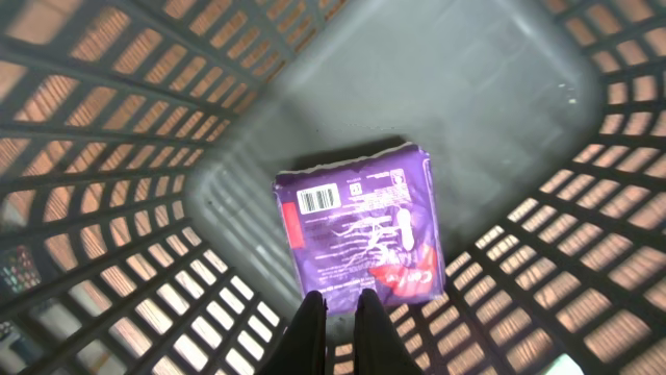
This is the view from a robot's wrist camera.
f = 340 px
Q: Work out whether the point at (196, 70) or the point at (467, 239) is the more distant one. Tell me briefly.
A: It's the point at (467, 239).
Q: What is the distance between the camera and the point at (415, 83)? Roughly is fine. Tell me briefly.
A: About 0.31 m from the camera.
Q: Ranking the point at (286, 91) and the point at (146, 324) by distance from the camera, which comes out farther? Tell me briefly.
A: My answer is the point at (286, 91).
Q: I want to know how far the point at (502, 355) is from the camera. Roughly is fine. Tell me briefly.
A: Approximately 0.20 m.
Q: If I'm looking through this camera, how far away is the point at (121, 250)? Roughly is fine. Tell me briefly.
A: The point at (121, 250) sits about 0.24 m away.
